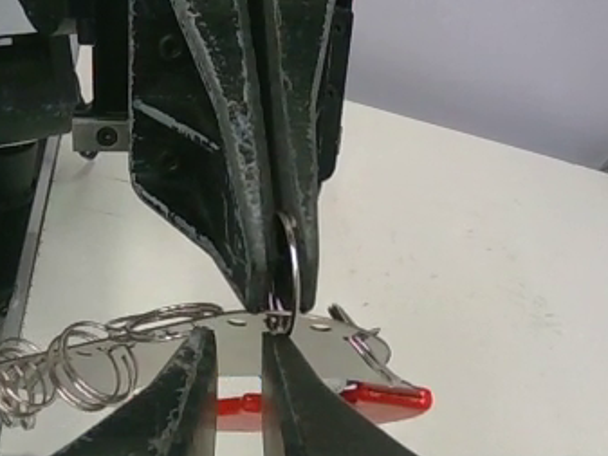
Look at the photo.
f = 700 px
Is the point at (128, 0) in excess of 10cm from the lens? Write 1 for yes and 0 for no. 1
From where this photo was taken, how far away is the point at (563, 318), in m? It's 0.699m away.
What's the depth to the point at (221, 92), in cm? Maybe 14.5cm.
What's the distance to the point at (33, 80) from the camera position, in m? 0.425m.
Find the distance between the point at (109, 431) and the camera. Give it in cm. Roughly 8.7cm.
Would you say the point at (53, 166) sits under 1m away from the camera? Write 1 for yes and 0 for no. 1
